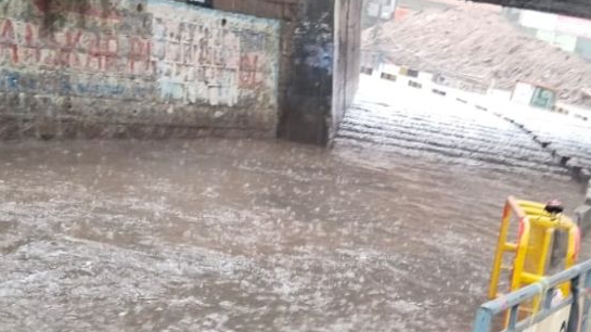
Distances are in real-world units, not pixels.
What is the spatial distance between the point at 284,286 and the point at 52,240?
6.51 feet

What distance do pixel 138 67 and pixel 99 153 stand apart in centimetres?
181

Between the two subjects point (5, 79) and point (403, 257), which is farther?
point (5, 79)

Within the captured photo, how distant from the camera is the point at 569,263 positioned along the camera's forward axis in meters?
7.07

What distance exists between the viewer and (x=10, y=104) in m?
12.9

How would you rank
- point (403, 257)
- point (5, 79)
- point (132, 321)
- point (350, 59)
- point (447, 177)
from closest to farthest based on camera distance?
1. point (132, 321)
2. point (403, 257)
3. point (5, 79)
4. point (447, 177)
5. point (350, 59)

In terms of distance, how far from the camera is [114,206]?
33.5ft

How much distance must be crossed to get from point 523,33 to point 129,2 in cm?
6411

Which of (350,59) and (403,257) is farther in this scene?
(350,59)

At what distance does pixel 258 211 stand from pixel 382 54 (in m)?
55.0

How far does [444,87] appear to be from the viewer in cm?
5216

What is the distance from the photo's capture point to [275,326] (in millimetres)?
7051

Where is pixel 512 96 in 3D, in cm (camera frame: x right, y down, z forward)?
(1169, -375, 5535)

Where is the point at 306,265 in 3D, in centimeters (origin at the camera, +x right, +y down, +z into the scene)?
(10, 87, 897)

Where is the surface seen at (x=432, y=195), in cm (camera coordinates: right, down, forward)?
(187, 41, 1398)

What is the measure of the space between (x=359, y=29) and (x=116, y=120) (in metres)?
14.1

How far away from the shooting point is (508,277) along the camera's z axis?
9317 mm

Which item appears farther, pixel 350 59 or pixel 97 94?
pixel 350 59

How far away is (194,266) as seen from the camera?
8353 mm

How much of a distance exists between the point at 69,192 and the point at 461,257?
13.2 feet

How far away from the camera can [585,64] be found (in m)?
66.6

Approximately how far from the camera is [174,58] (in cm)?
1507

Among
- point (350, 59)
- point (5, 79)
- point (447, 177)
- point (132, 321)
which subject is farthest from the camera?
point (350, 59)
